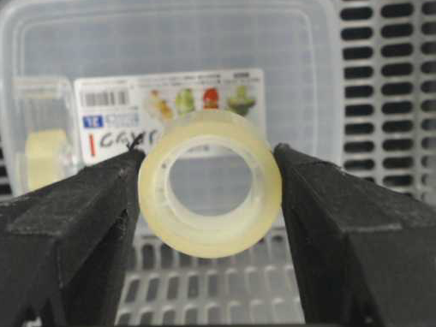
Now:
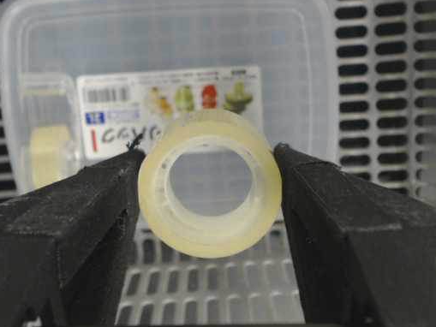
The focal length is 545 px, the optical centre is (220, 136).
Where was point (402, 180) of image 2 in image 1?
[407, 185]
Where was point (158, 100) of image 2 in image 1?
[158, 104]
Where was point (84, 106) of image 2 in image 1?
[82, 110]
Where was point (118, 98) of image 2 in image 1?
[117, 101]
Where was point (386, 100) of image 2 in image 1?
[392, 103]
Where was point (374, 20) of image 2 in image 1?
[381, 22]
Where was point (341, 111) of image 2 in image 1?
[346, 115]
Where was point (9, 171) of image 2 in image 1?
[5, 175]
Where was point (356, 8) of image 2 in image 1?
[363, 9]
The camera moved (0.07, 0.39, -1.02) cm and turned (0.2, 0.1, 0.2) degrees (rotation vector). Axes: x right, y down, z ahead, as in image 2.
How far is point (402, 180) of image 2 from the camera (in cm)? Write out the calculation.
Same point in image 1: (407, 185)
Lens distortion: small
Corrected for the turn = (407, 185) rotated by (-0.2, -0.1, -0.2) degrees = (406, 186)
Parallax in y = 186 - 180 = 6 px, too small to triangulate
Depth ≈ 43.6 cm
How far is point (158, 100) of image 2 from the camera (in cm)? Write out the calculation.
Same point in image 1: (158, 104)
Lens distortion: small
Corrected for the turn = (158, 104) rotated by (-0.2, -0.1, -0.2) degrees = (157, 106)
Parallax in y = 106 - 100 = 6 px, too small to triangulate
Depth ≈ 34.0 cm
